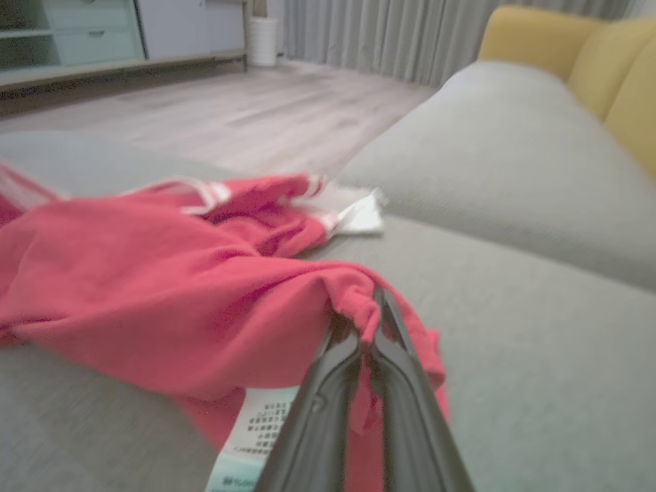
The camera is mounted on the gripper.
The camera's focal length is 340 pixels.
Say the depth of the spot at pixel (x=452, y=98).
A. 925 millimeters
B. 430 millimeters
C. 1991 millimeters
A
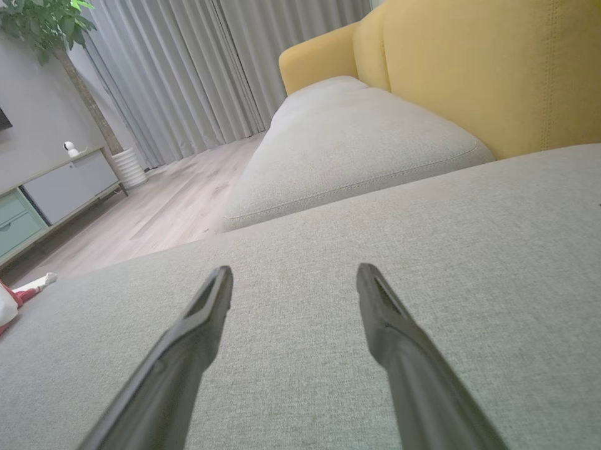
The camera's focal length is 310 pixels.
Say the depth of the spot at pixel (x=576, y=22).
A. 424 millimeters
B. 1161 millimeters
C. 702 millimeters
A
